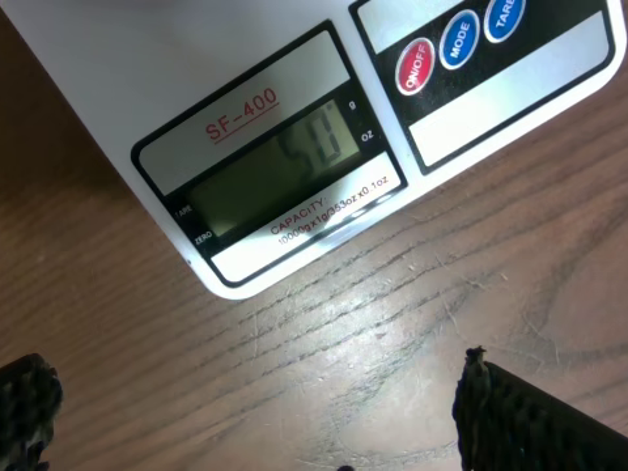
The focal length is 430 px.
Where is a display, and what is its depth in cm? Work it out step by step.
Position in the image: (274, 174)
Edges: (204, 220), (349, 128)
Size in the image = √((349 − 204)² + (220 − 128)²) = 172 px
Actual size ≈ 5.2 cm
Distance from the camera = focal length × actual size / size in the image = 430 × 5.2 / 172 = 13.0 cm
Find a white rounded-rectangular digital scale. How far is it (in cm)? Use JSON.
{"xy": [281, 113], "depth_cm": 12.4}
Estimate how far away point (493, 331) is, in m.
0.171
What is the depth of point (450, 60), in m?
0.124
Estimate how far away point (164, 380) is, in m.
0.169
